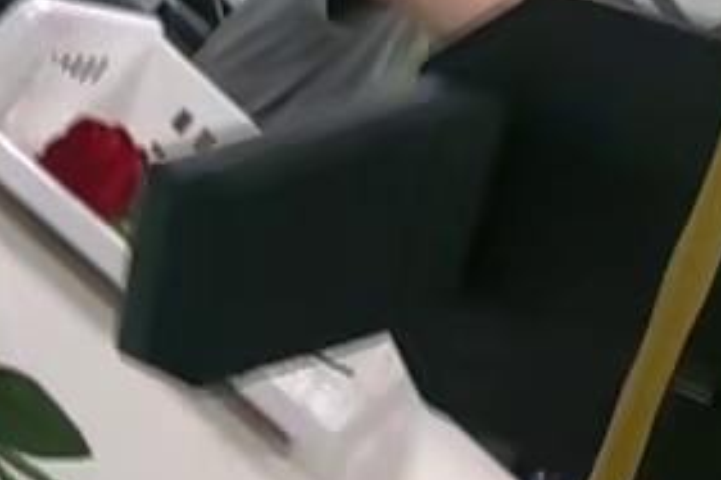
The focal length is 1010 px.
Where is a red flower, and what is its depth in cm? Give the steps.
Pixel: (98, 168)
Opposite edges: (73, 196), (127, 131)
Size in the image = √((127 - 73)² + (196 - 131)²) = 85 px
True size ≈ 5.8 cm
Distance = focal length · true size / size in the image = 1010 · 5.8 / 85 = 68.9 cm
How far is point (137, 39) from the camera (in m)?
0.843
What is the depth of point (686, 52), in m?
0.125
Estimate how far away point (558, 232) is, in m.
0.137
